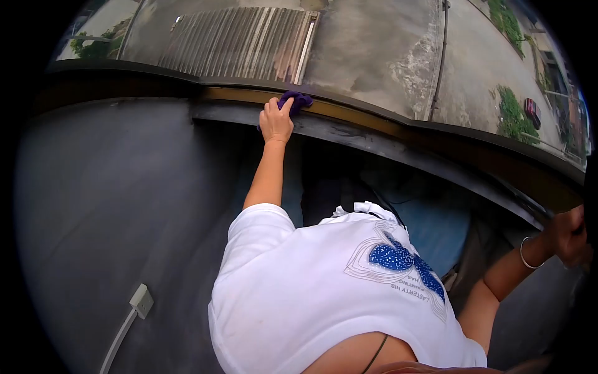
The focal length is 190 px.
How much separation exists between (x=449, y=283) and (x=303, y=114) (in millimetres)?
2772

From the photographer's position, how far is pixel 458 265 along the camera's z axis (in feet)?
5.777

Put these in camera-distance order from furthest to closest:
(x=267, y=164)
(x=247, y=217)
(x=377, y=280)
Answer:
(x=267, y=164) → (x=247, y=217) → (x=377, y=280)

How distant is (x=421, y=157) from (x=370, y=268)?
1.805ft

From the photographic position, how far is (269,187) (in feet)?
1.254

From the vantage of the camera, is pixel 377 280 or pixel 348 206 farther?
pixel 348 206

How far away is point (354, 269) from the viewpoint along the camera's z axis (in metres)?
0.211

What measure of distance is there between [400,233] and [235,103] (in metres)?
0.585

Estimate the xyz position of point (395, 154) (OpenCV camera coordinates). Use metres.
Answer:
(0.300, -0.149, 0.593)

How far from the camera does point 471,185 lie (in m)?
0.654

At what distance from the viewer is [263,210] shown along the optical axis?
292mm

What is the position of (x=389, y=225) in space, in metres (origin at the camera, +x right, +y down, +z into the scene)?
(0.160, 0.051, 0.348)

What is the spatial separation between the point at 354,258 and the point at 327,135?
442 millimetres

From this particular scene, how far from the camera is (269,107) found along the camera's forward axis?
44.6 cm

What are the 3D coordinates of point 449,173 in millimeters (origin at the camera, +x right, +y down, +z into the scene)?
(576, -102, 614)

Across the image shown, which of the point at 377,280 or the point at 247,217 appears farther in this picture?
the point at 247,217

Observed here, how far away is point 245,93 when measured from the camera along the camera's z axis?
19.17 inches

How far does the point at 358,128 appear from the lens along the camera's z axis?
1.835 ft

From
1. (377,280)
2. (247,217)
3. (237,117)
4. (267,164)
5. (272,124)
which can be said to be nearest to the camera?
(377,280)

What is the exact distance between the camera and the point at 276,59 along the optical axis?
3.540m

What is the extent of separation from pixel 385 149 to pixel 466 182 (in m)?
0.471

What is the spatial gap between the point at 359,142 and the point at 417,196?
43.40 inches

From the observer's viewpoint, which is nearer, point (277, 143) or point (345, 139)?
point (277, 143)
